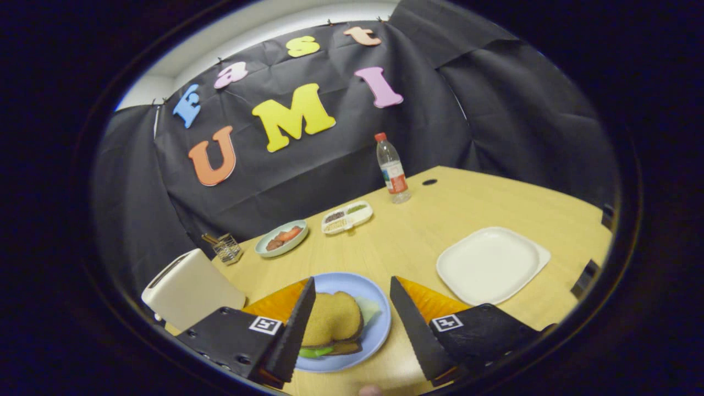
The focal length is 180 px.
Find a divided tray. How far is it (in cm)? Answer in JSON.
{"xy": [346, 217], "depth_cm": 53.4}
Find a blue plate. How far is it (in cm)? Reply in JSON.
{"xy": [379, 330], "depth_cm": 13.8}
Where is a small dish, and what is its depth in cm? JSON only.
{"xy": [281, 237], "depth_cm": 53.3}
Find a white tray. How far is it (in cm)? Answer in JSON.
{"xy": [487, 264], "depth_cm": 17.5}
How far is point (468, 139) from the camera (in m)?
0.829
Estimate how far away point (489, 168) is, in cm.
81.1
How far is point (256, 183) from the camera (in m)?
0.749
